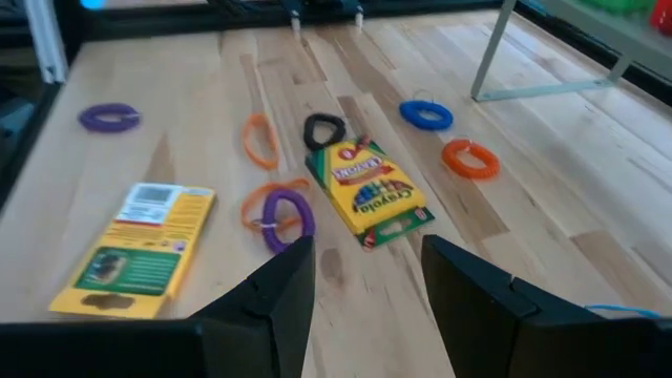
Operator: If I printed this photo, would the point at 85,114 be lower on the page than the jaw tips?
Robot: No.
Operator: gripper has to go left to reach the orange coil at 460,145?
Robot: No.
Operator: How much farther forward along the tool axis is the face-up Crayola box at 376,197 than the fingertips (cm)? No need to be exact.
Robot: 17 centimeters forward.
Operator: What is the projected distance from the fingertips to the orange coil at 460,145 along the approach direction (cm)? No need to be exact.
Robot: About 25 centimeters, forward only.
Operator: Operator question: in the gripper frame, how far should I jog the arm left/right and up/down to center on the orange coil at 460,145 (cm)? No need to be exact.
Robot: It's 11 centimeters right and 3 centimeters down in the gripper's frame.
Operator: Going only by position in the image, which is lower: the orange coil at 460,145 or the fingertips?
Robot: The fingertips are lower in the image.
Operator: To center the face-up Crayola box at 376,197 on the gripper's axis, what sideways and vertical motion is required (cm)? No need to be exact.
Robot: It's 2 centimeters right and 6 centimeters down.
